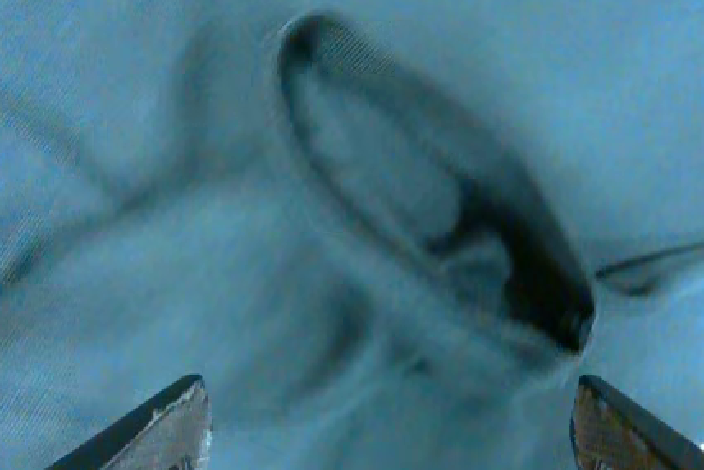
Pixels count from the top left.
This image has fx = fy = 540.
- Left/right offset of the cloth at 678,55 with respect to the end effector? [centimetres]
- Roughly 12.7 cm to the right for the cloth at 678,55.
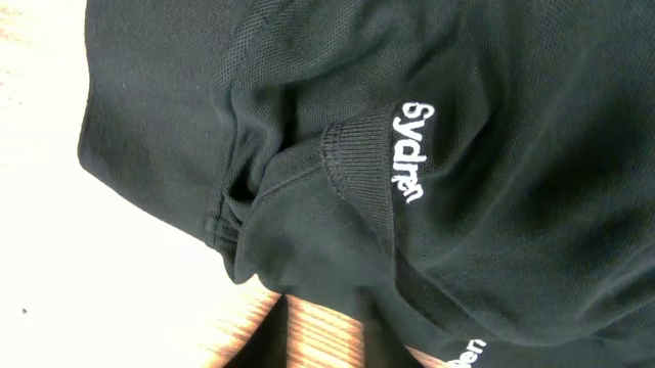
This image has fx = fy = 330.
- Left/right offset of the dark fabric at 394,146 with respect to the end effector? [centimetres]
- Roughly 2.2 cm to the right for the dark fabric at 394,146.
